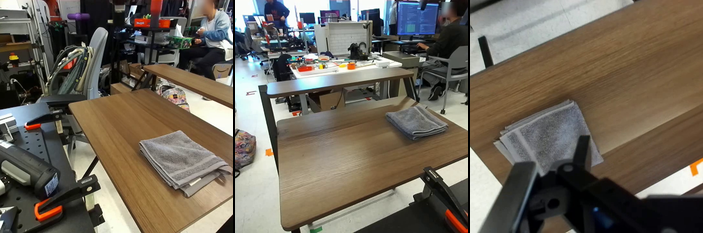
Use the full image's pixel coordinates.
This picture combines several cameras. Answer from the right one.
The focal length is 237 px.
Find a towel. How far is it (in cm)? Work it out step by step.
Pixel: (551, 134)
Edges: (507, 158), (585, 122)
Size in pixels = sqrt((585 - 507)^2 + (158 - 122)^2) = 86 px
Real size ≈ 18.2 cm
Depth = focal length * real size / size in pixels = 237 * 18.2 / 86 = 50.2 cm
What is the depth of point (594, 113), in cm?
52.4
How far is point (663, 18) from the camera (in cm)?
49.3
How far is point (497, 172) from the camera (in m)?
0.512
